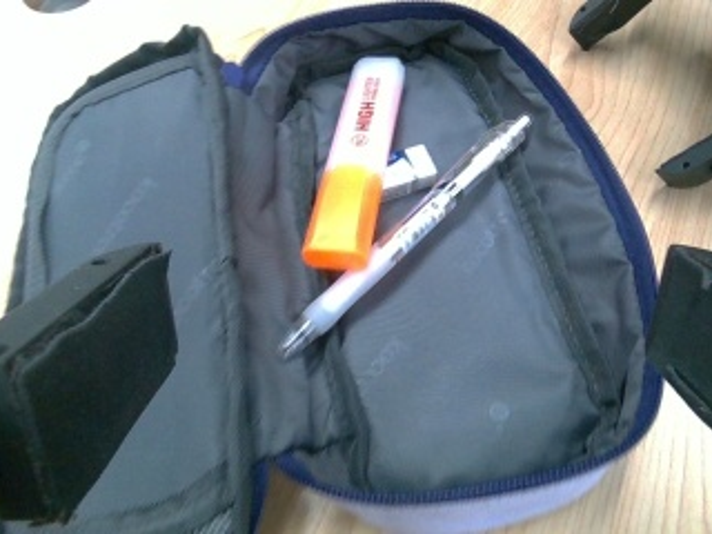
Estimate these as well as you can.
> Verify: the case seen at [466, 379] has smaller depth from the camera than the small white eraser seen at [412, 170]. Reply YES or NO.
YES
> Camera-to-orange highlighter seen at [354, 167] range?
19.3 cm
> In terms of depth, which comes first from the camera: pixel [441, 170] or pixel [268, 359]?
Pixel [268, 359]
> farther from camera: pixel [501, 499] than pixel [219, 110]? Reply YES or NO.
NO
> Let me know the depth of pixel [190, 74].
20.9 cm
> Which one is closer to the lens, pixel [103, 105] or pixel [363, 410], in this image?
Pixel [363, 410]
